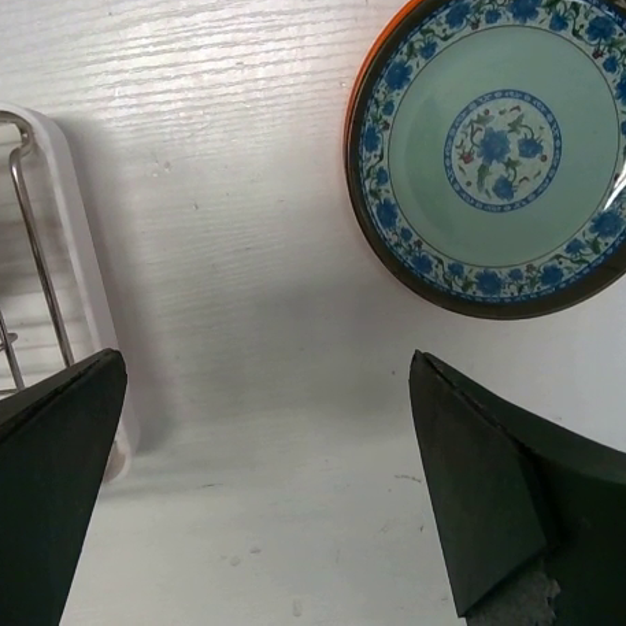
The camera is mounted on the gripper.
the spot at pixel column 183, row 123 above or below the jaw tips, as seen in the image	above
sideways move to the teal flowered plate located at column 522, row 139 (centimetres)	right by 11.2
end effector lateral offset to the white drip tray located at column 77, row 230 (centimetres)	left by 9.7
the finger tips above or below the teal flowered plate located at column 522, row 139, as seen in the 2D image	below
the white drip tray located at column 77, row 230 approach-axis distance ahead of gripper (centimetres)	10.9
